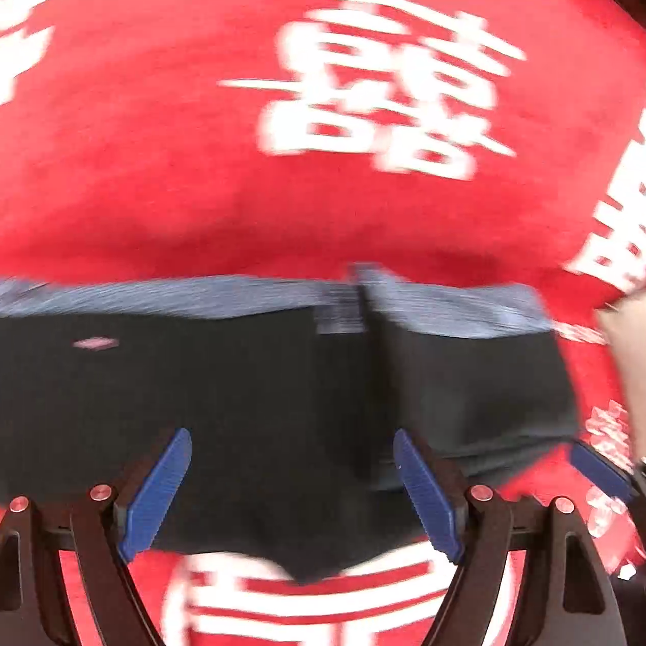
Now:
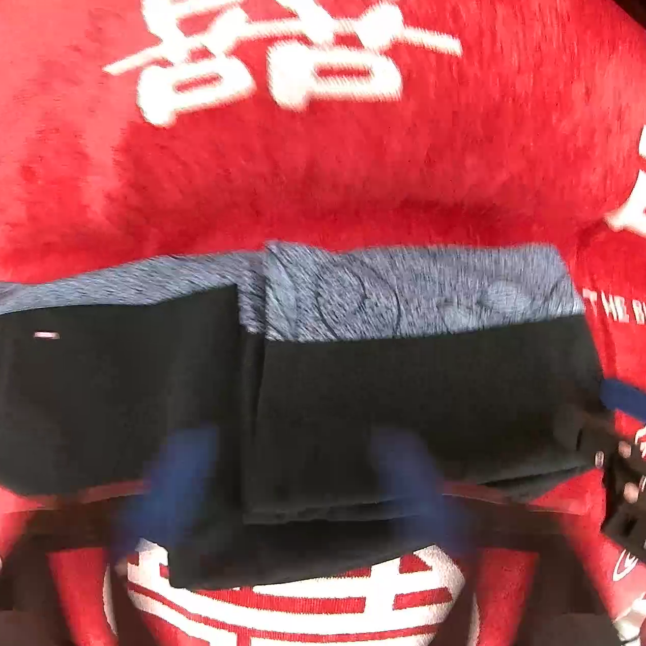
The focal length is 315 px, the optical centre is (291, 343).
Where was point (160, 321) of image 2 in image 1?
[247, 337]
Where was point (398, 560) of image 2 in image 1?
hidden
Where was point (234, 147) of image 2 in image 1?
[338, 191]
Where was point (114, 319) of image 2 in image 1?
[188, 333]
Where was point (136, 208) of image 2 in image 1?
[216, 223]
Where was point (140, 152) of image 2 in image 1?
[253, 171]
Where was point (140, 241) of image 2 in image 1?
[195, 258]
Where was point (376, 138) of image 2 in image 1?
[438, 207]
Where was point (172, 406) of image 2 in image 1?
[276, 416]
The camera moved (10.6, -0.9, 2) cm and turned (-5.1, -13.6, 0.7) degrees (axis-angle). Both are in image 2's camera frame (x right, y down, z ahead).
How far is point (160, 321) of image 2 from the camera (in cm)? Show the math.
In image 1: (247, 337)
Lens distortion: too large to triangulate
Estimated depth ≈ 19.1 cm
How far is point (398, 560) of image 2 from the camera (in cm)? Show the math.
In image 1: hidden, so can't triangulate
Estimated depth ≈ 14.1 cm
